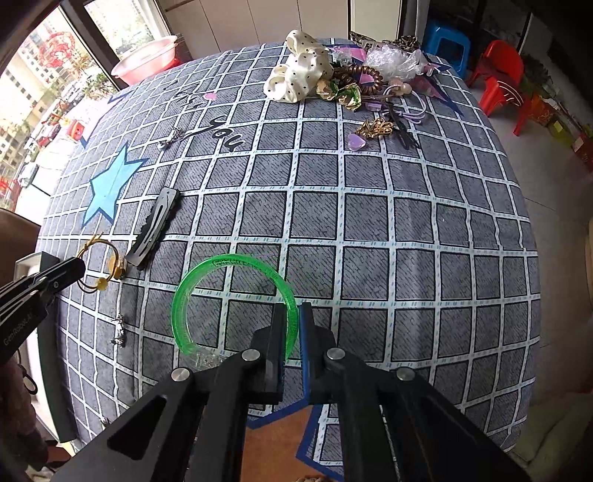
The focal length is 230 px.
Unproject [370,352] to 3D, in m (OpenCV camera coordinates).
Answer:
(0.054, 0.067, 0.138)

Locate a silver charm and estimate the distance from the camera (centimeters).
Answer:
(119, 334), 16.4 centimeters

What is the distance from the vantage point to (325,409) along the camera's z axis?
13.0 cm

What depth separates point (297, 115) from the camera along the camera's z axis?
0.201m

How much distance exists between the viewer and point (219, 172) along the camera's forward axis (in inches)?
7.57

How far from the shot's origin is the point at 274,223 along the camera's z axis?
172 mm

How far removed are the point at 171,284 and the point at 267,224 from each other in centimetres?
9.4

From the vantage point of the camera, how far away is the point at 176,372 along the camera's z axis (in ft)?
0.211

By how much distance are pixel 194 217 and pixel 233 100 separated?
0.159 m

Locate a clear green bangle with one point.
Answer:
[208, 293]

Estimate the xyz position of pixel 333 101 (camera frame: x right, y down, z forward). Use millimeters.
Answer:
(47, -165, 204)

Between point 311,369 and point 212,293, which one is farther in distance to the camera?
point 212,293

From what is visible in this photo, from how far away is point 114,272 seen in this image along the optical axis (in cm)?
17.6

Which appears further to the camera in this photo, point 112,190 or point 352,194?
point 112,190

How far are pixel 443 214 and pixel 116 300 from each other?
1.009ft

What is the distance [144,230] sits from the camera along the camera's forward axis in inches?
7.18

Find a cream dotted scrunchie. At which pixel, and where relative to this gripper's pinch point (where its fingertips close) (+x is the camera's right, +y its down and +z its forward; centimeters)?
(297,71), offset (0.5, -21.9, 4.5)

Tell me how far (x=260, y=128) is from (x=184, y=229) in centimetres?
12.2

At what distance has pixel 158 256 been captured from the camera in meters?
0.176

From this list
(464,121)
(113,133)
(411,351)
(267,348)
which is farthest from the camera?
(113,133)
